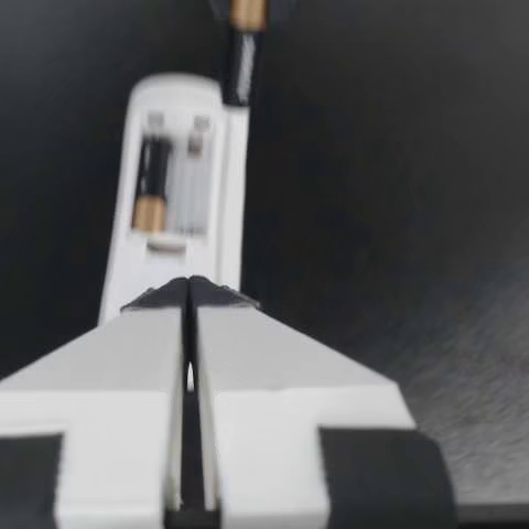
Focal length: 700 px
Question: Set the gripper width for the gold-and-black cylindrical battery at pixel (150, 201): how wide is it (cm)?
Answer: 1.1 cm

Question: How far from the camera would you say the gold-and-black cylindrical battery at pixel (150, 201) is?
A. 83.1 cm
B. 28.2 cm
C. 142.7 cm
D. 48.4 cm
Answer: B. 28.2 cm

